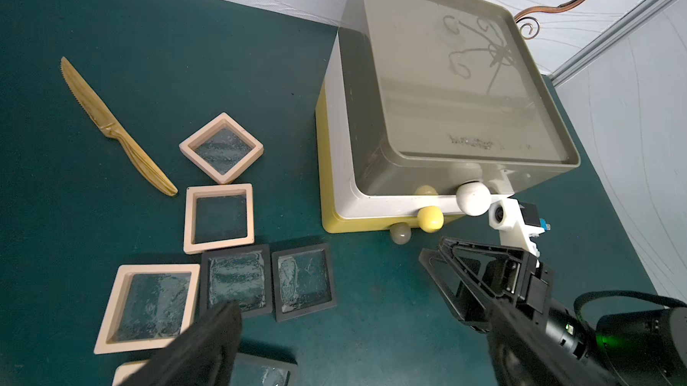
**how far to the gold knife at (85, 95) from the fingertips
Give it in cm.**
Roughly 42.1 cm

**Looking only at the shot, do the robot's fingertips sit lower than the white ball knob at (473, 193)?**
Yes

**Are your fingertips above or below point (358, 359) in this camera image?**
Above

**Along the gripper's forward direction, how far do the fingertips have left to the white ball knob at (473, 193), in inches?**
Roughly 5.2 in

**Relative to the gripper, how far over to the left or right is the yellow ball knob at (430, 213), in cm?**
Right 7.2 cm

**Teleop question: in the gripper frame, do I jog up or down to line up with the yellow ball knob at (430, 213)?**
Down

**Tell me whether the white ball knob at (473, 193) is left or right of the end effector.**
Right

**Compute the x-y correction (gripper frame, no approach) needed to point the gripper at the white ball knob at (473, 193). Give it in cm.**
Right 9.5 cm / down 2.9 cm

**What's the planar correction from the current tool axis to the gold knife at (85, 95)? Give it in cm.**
Left 33.6 cm / up 2.6 cm

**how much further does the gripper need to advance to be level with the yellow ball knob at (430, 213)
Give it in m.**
Roughly 0.172 m

